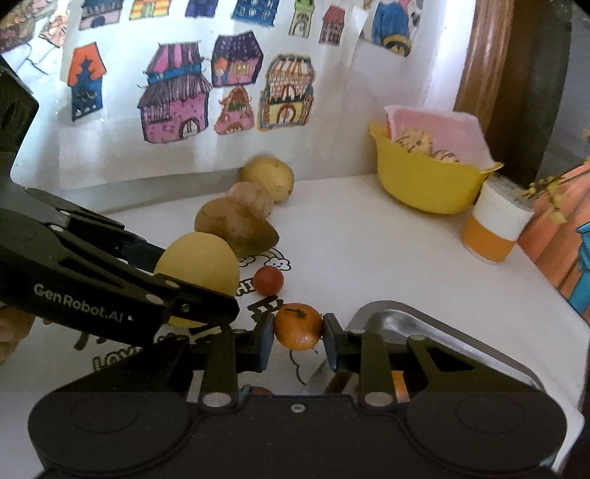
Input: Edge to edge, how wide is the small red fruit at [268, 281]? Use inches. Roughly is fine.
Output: 1 inch
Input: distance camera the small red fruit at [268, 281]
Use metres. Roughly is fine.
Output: 0.21 metres
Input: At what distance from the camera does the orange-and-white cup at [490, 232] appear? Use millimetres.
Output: 292 millimetres
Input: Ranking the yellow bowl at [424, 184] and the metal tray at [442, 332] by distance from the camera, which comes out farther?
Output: the yellow bowl
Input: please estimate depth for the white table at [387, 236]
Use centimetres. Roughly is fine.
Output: 32 centimetres
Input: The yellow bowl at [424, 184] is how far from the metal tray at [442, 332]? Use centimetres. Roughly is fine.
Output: 22 centimetres
